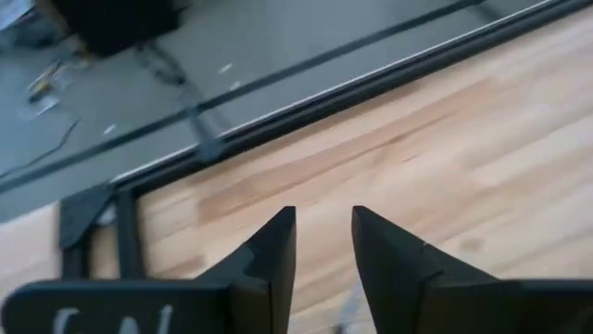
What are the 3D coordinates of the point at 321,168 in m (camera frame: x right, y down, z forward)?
(0.024, -0.001, 0.319)

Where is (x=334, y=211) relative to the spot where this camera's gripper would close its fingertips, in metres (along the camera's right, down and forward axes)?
(0.024, 0.022, 0.183)

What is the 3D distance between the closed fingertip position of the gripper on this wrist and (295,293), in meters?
0.174

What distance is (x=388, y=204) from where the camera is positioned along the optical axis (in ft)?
0.947

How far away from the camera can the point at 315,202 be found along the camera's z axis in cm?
30.0

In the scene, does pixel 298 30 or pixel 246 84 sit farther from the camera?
pixel 298 30

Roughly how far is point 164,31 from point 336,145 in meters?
2.058

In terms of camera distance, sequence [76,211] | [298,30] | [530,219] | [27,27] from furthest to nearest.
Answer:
1. [27,27]
2. [298,30]
3. [76,211]
4. [530,219]

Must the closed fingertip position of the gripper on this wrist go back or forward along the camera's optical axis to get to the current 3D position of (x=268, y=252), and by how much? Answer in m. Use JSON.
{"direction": "back", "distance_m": 0.040}

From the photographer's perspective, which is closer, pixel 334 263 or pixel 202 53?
pixel 334 263

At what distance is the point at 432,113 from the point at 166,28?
207.9 cm

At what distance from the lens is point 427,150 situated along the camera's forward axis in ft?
1.025

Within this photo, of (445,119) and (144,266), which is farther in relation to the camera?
(445,119)

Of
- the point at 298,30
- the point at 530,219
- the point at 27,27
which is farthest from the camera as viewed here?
the point at 27,27

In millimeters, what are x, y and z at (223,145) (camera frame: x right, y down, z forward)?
(-83, -27, 330)

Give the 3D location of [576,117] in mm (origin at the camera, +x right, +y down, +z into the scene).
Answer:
(289, -54, 309)

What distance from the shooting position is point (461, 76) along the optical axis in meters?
0.357

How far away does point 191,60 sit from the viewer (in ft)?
5.924

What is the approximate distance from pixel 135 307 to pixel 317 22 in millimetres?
2018

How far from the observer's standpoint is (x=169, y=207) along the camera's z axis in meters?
0.321

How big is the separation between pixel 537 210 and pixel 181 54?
1.988 metres

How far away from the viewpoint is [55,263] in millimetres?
306

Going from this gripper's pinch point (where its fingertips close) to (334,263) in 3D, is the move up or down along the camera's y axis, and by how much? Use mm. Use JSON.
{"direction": "down", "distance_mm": 64}

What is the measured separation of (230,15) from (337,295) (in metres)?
2.129

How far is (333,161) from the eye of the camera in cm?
32.1

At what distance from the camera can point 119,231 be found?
296 mm

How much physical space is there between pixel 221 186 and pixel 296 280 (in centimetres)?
13.0
